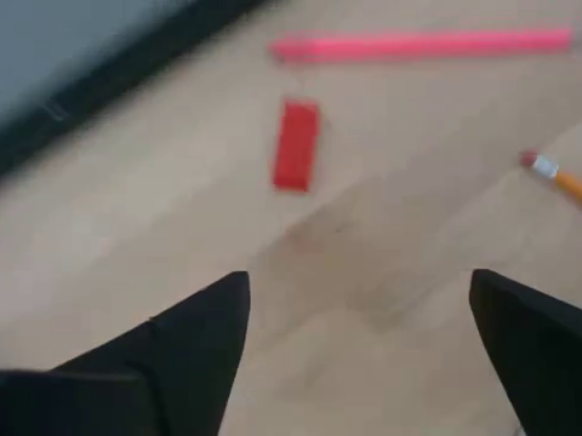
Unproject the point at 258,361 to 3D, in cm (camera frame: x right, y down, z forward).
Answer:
(-1.8, 8.1, 22.2)

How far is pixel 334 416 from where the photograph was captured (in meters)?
0.22

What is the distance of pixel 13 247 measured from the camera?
232 millimetres

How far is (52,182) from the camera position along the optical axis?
0.23m

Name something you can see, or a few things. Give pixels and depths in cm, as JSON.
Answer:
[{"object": "red eraser", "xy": [296, 144], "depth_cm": 21.7}, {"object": "pink pencil", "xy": [421, 45], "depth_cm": 21.8}]

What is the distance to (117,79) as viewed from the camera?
0.21m

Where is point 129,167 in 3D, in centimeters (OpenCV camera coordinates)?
(-9.0, -2.8, 22.9)

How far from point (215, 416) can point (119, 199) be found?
0.570ft

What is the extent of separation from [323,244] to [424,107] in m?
0.10

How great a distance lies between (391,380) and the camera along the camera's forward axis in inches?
8.54

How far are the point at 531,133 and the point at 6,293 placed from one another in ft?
1.02

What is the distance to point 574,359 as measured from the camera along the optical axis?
0.06 m

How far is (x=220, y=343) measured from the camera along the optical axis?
85mm

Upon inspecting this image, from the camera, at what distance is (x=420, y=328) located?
0.712 feet

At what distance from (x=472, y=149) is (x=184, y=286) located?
182 millimetres
